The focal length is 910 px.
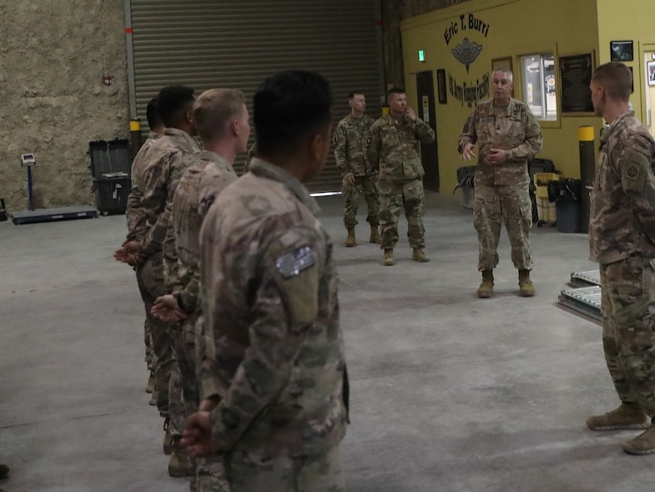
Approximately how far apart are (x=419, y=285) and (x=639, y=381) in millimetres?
4148

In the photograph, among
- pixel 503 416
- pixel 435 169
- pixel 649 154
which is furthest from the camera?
pixel 435 169

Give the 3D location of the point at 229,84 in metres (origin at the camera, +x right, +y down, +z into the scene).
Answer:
(-1.70, -2.81, 15.88)

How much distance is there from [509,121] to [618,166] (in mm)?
3200

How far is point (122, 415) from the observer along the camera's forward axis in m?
5.08

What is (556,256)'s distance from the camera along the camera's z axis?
8891mm

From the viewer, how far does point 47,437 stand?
189 inches

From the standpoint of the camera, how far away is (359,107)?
1023cm

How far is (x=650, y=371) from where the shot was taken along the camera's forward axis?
13.0ft

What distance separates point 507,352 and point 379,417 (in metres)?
1.37

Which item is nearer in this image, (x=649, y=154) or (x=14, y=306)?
(x=649, y=154)

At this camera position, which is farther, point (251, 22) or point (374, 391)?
point (251, 22)

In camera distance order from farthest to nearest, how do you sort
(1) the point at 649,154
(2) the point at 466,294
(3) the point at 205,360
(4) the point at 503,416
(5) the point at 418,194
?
(5) the point at 418,194, (2) the point at 466,294, (4) the point at 503,416, (1) the point at 649,154, (3) the point at 205,360

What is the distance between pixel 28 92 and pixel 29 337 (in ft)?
30.1

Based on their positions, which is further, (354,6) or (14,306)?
(354,6)

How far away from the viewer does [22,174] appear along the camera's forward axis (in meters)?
15.4

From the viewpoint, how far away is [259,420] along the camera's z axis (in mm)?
2004

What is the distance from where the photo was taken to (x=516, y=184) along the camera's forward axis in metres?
7.11

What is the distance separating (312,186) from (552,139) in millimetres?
5882

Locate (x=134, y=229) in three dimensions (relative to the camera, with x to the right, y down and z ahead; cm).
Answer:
(-95, -8, 450)

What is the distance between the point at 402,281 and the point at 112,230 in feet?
19.8

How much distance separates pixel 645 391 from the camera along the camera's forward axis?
3.97m

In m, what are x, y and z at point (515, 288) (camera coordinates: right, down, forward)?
(1.57, 0.36, 7.62)
